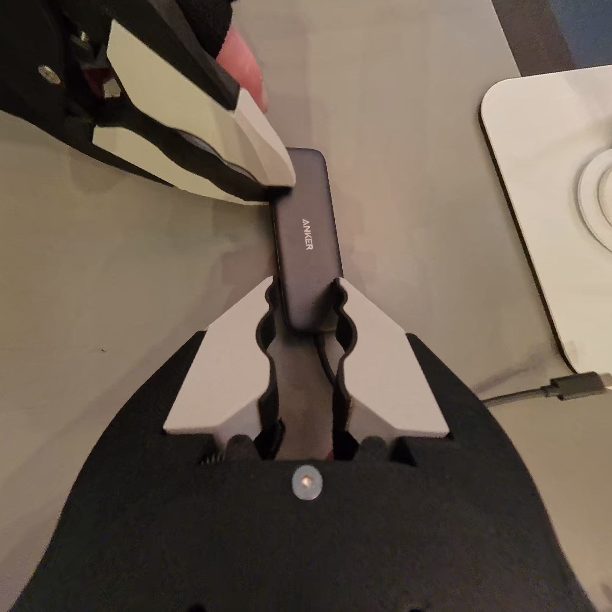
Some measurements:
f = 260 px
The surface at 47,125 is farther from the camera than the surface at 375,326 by 2.0 centimetres.
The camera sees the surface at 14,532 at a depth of 13.7 centimetres.
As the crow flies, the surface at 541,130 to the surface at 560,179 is 4.0 centimetres.
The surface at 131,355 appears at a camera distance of 15.4 centimetres.
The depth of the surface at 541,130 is 18.7 centimetres.
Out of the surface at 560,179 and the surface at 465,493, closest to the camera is the surface at 465,493.
